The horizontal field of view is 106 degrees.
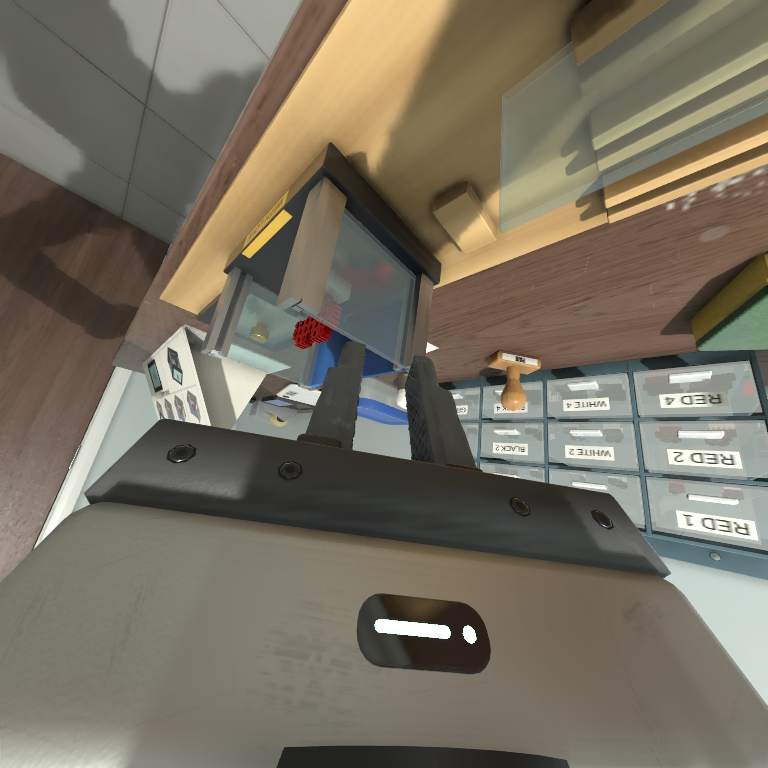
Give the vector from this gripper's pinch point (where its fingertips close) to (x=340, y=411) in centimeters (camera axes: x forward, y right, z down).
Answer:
(-5.7, -1.6, 1.9)

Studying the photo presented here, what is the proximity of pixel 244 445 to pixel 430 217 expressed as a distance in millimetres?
196

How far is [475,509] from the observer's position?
60 millimetres

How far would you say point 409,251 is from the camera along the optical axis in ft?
0.667

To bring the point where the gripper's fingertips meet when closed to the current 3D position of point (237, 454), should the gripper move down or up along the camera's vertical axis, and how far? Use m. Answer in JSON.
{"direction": "down", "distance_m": 0.024}

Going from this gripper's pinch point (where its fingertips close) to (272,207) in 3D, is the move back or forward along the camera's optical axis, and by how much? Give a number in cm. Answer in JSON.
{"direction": "forward", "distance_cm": 5.1}

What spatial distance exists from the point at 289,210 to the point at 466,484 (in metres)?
0.195

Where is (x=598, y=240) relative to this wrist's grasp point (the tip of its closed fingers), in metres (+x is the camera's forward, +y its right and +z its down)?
(0.052, 0.152, -0.092)

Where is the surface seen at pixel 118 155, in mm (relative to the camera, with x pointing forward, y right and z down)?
(1024, -950, -817)

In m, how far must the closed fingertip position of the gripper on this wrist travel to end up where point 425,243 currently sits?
0.122

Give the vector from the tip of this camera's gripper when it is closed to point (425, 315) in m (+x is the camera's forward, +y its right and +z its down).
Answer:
(0.065, 0.030, -0.042)

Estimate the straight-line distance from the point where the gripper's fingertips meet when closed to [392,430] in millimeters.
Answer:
656

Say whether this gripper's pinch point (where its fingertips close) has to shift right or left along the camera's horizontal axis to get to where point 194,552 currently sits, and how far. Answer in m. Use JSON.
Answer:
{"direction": "left", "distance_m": 0.029}

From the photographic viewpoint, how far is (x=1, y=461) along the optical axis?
1.004 m

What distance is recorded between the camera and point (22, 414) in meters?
1.048

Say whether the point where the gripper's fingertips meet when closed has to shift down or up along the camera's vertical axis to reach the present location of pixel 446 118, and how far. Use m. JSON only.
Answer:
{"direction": "up", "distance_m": 0.121}

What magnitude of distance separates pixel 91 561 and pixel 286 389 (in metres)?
0.696

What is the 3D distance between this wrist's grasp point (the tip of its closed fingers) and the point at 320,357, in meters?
0.159

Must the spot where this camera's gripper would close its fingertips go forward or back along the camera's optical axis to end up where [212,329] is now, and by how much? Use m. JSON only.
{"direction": "forward", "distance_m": 0.078}

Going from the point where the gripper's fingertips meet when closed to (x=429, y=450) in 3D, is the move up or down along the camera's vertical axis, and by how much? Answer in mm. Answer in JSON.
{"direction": "down", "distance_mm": 32}
